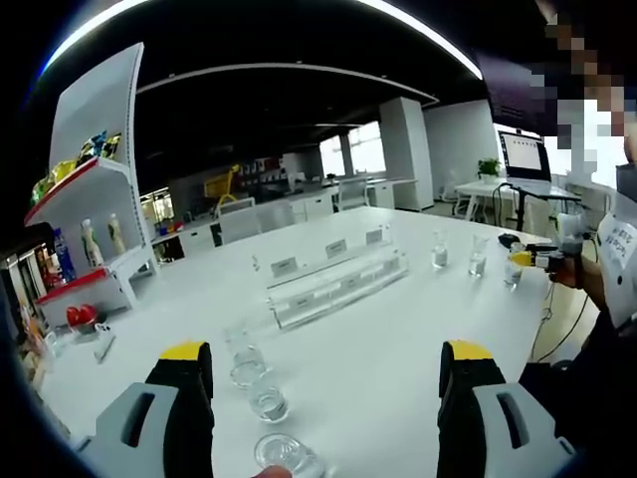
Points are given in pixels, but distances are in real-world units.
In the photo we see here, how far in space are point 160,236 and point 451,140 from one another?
6.047 m

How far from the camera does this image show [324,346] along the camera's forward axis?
0.317 metres

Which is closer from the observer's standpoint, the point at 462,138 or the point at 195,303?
the point at 195,303

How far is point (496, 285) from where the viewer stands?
0.352 metres

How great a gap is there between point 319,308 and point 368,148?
5482 millimetres

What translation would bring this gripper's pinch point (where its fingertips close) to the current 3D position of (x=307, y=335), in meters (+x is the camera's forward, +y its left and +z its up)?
(0.224, 0.029, -0.113)

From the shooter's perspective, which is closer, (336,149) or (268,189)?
(268,189)

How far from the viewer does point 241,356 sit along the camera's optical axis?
9.74 inches

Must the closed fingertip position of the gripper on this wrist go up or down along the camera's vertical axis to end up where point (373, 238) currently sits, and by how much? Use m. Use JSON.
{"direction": "up", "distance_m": 0.061}

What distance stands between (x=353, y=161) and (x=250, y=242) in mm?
5121

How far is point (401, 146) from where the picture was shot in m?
3.986

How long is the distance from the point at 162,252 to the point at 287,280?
325.5 cm

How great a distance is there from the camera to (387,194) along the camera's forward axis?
3.263 m

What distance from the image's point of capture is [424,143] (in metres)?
3.944

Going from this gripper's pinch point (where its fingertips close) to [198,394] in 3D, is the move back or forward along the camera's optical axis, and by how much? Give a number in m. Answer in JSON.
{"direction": "back", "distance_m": 0.068}

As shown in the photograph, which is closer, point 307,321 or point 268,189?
point 307,321

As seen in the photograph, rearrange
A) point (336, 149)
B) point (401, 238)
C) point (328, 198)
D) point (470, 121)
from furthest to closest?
point (336, 149) > point (470, 121) > point (328, 198) > point (401, 238)

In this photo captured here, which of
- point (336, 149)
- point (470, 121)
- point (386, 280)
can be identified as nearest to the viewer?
point (386, 280)

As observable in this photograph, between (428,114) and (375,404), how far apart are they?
6.012 meters

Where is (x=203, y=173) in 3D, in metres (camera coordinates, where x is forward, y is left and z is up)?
(4.263, 2.920, 1.662)

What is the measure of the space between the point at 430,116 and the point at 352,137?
226.9cm

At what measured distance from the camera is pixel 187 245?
81.82 inches

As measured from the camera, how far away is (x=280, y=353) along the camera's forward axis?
0.312 meters

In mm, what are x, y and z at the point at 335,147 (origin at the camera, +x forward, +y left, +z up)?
(5401, -298, 2623)

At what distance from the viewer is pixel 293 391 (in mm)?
234

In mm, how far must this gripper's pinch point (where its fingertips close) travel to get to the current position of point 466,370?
89

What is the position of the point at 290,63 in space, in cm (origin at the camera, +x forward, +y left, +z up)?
(203.9, 47.1, 242.1)
